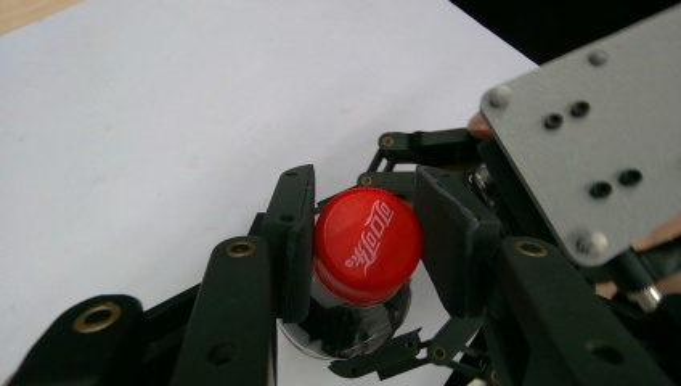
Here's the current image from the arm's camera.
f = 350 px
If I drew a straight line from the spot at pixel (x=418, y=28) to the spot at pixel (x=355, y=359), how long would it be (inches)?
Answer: 15.6in.
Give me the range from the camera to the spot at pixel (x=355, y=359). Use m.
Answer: 0.148m.
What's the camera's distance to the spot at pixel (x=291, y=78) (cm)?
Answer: 36.1cm.
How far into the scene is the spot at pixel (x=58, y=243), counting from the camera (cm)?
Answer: 26.2cm.
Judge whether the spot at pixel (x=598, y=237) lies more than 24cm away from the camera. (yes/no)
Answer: No.
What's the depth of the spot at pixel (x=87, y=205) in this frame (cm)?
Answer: 27.7cm.
